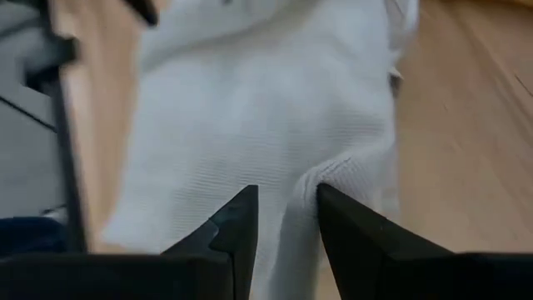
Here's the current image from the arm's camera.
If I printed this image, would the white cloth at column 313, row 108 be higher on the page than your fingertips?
Yes
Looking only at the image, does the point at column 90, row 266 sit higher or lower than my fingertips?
Lower
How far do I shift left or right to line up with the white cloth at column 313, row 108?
Right 11 millimetres
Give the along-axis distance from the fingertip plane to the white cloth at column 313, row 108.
23 millimetres
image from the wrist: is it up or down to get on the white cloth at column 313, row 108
Up
